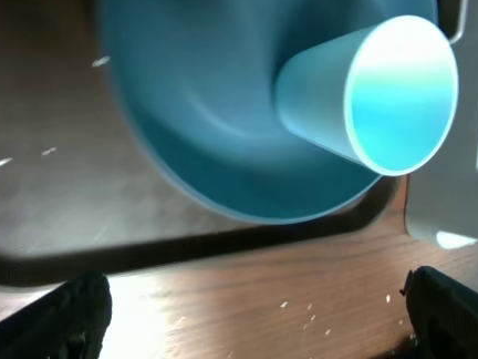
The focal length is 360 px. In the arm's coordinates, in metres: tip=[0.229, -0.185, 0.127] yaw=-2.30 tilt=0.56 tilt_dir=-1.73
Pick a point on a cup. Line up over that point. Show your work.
Cup: at (367, 86)
Going straight down, the gripper lands at: (147, 183)
Gap right in the image ≈ 0.126 m
Gap up in the image ≈ 0.059 m
Image right, in the arm's axes = (cos(yaw), sin(yaw)) = (cos(-2.30), sin(-2.30)) = (-0.666, -0.746)
Image up, in the arm's axes = (-sin(yaw), cos(yaw)) = (0.746, -0.666)
Move = gap right × image right + gap up × image up = 0.126 × (-0.666, -0.746) + 0.059 × (0.746, -0.666) = (-0.040, -0.133) m
Target = tip + move = (0.229, -0.185) + (-0.040, -0.133) = (0.189, -0.318) m
Length of the move = √((-0.040)² + (-0.133)²) = 0.139 m
Lined up before the move (within 0.02 m)? 0.139 ≥ 0.02, so no
